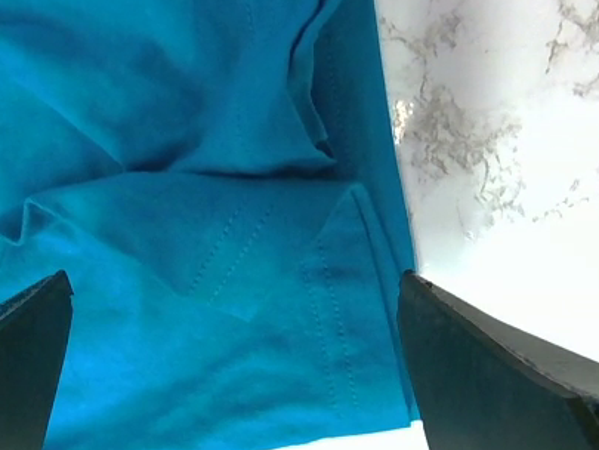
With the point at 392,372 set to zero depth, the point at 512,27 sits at -3 cm.
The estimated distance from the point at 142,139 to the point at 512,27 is 10 cm.
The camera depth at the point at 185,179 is 15 cm.
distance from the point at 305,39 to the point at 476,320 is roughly 8 cm
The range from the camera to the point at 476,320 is 11 cm.
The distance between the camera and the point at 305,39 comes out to 14 cm.
